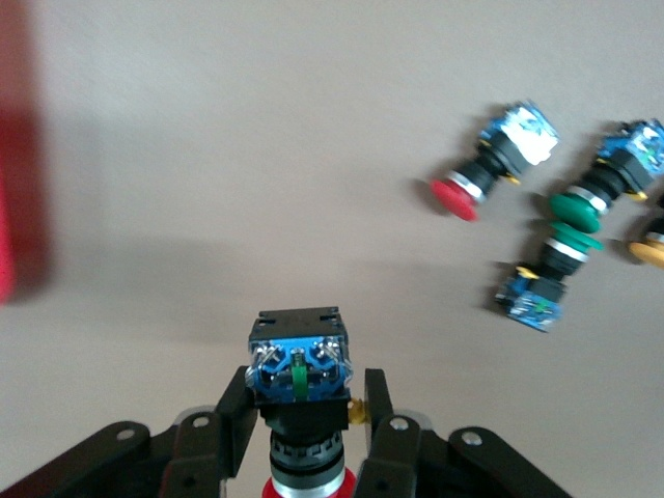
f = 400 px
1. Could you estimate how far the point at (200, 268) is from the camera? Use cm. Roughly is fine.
Somewhere near 30 centimetres.
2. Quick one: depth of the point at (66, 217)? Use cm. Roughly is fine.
28 centimetres, roughly.
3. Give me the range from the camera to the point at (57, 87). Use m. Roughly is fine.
Somewhere near 0.26 metres.
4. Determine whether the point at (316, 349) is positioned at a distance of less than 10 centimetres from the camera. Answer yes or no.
No.
